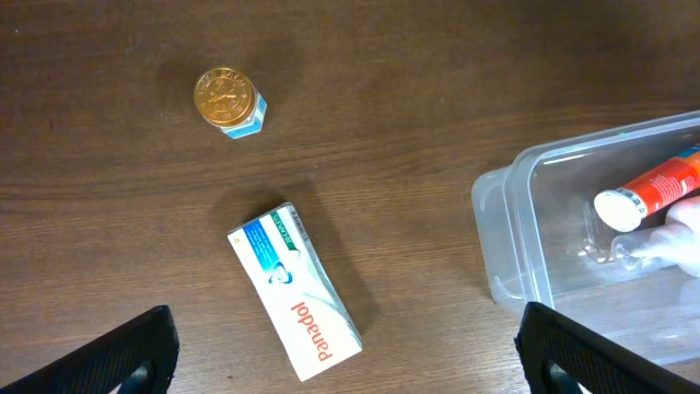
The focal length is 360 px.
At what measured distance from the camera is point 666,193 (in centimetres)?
26.3

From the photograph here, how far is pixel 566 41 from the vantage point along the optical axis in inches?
11.74

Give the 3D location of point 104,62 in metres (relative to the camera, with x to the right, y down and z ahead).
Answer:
(-0.200, -0.110, 0.285)

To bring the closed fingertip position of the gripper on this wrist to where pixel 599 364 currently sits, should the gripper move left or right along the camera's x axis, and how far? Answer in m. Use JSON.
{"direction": "right", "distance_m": 0.048}

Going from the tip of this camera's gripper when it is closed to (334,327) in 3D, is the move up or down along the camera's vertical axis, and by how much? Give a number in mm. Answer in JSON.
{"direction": "down", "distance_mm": 60}

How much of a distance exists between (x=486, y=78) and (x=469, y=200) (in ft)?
0.339

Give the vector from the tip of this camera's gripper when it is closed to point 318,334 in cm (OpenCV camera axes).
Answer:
(-2.2, 6.4, 16.0)

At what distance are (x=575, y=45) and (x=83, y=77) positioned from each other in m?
0.408

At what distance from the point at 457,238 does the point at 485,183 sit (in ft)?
0.163

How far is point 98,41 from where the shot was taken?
0.285 metres

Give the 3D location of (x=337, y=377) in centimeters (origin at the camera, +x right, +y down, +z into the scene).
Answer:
(-1.1, 14.4, 28.4)

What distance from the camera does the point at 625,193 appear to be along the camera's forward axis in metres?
0.265

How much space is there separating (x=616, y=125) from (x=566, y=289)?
14.5 cm

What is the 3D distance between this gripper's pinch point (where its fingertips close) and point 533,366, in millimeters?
48

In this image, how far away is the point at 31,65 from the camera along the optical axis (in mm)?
283

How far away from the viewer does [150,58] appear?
0.286 metres

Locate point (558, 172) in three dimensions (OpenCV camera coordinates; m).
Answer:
(0.173, -0.021, 0.294)

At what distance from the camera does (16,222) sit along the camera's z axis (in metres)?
0.279

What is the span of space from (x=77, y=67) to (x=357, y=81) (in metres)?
0.227

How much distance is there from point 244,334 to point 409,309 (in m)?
0.134

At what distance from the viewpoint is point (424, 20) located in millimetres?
295

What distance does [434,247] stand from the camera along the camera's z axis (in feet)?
0.949
